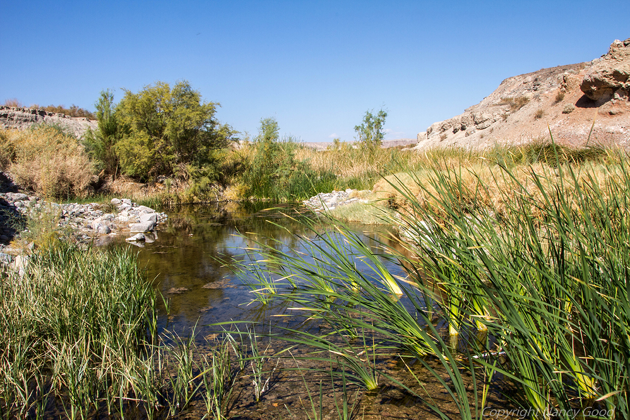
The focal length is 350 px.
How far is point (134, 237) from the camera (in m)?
6.828
